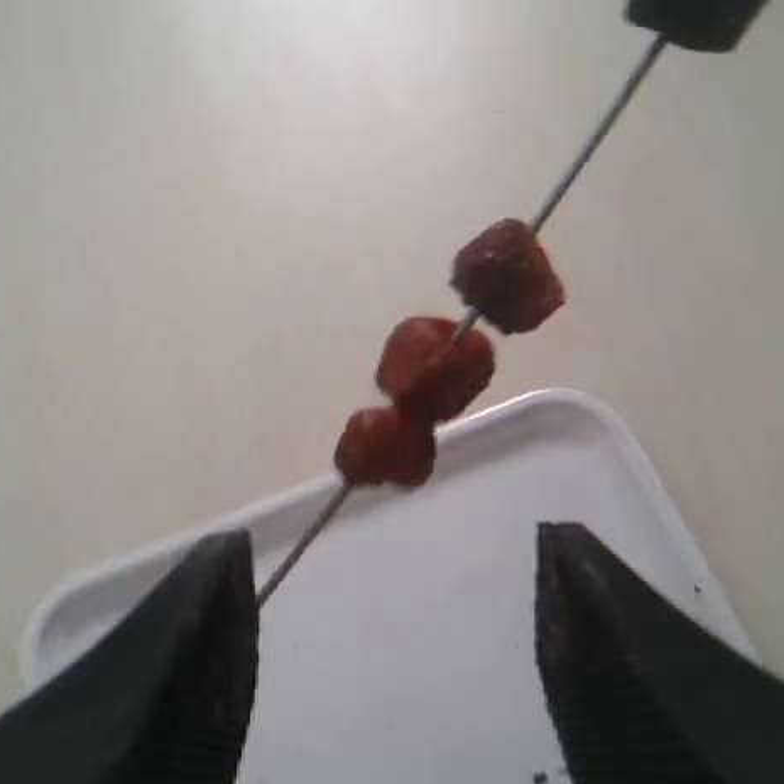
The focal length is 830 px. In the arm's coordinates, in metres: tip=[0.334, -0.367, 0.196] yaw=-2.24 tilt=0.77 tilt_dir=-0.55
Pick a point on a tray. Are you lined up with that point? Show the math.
Tray: at (401, 700)
Where the gripper would land, going straight down: (449, 675)
Offset right in the picture ≈ -0.018 m
Offset up in the picture ≈ -0.009 m
Picture right, in the arm's axes = (cos(yaw), sin(yaw)) = (cos(-2.24), sin(-2.24)) = (-0.620, -0.784)
Picture up, in the arm's axes = (-sin(yaw), cos(yaw)) = (0.784, -0.620)
Move = offset right × picture right + offset up × picture up = -0.018 × (-0.620, -0.784) + (-0.009) × (0.784, -0.620) = (0.004, 0.020) m
Goal = tip + move = (0.334, -0.367) + (0.004, 0.020) = (0.338, -0.347) m
Length of the move = √(0.004² + 0.020²) = 0.02040 m
Lined up (within 0.02 m)? 0.02040 ≥ 0.02, so no
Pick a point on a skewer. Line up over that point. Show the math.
Skewer: at (313, 528)
Where the gripper would land, going straight down: (449, 675)
Offset right in the picture ≈ -0.053 m
Offset up in the picture ≈ 0.056 m
Picture right, in the arm's axes = (cos(yaw), sin(yaw)) = (cos(-2.24), sin(-2.24)) = (-0.620, -0.784)
Picture up, in the arm's axes = (-sin(yaw), cos(yaw)) = (0.784, -0.620)
Move = offset right × picture right + offset up × picture up = -0.053 × (-0.620, -0.784) + 0.056 × (0.784, -0.620) = (0.077, 0.007) m
Goal = tip + move = (0.334, -0.367) + (0.077, 0.007) = (0.411, -0.360) m
Length of the move = √(0.077² + 0.007²) = 0.077 m
Lined up before moving (within 0.02 m)? 0.077 ≥ 0.02, so no
